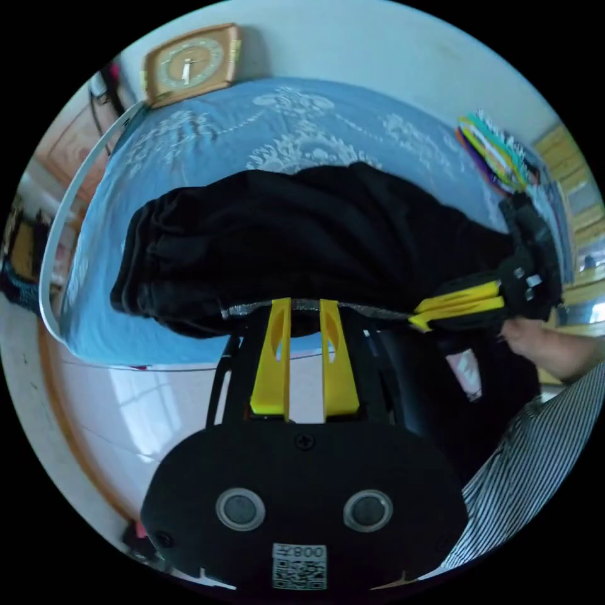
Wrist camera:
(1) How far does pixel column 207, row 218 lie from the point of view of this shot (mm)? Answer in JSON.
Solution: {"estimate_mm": 267}
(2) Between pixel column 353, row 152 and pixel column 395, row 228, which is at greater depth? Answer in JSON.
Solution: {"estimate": "pixel column 353, row 152"}
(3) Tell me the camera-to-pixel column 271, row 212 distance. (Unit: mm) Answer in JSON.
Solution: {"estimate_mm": 287}
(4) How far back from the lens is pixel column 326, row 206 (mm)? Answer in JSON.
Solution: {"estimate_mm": 305}
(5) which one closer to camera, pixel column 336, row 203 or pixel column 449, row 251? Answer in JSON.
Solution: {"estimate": "pixel column 336, row 203"}
